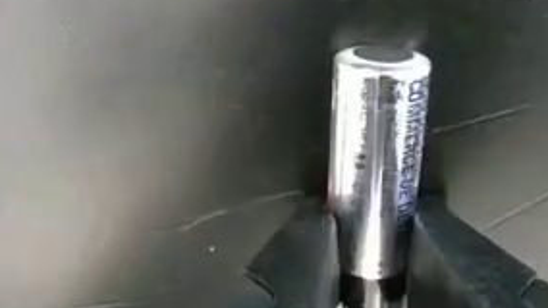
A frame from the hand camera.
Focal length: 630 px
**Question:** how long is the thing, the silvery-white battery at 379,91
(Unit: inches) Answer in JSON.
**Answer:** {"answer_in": 1.4}

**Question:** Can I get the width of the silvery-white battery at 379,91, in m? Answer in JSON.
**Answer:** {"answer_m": 0.013}

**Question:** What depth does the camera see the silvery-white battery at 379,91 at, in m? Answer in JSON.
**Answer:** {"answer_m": 0.088}

